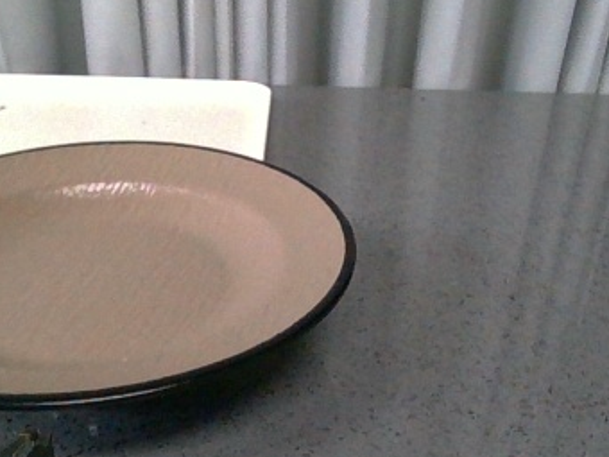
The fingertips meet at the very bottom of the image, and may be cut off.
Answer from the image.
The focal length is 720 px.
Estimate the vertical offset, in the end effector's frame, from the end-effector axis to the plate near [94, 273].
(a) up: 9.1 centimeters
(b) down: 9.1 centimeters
b
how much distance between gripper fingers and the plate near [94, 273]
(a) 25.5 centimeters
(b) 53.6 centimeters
a
